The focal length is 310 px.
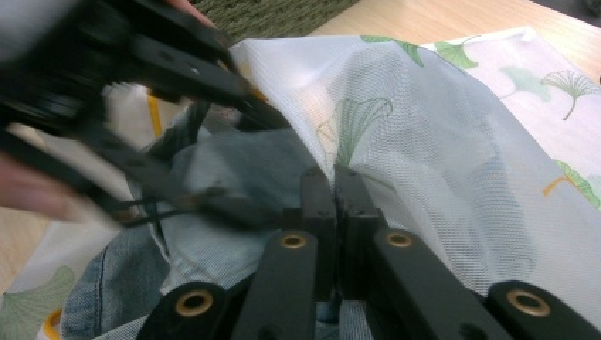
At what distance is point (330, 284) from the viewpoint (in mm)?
78

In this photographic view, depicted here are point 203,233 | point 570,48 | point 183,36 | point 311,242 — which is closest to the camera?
point 311,242

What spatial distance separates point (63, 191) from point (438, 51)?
348 mm

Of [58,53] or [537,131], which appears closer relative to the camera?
[58,53]

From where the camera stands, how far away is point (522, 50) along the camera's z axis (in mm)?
329

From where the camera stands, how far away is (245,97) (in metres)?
0.14

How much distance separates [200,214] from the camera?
0.12 m

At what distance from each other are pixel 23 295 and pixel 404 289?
0.26m

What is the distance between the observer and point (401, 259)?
0.06 m

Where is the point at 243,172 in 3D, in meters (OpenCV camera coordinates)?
(-0.024, 0.001, 0.132)

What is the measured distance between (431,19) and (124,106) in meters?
0.35

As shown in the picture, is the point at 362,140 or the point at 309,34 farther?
the point at 309,34

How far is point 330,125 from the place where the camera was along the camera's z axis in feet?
0.40

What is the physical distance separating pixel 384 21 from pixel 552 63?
0.588ft

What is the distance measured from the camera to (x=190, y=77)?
136 millimetres

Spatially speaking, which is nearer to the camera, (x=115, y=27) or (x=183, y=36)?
(x=115, y=27)

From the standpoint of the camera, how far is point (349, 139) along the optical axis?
0.407 feet

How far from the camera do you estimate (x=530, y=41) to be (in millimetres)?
336

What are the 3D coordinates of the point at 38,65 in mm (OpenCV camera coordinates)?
(-91, -36, 107)

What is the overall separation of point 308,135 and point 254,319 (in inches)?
2.72

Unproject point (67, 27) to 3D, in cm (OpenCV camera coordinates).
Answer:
(-8.6, -5.2, 11.3)

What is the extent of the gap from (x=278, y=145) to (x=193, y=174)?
0.125 ft

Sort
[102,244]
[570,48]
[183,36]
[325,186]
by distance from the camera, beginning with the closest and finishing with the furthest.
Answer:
1. [325,186]
2. [183,36]
3. [102,244]
4. [570,48]
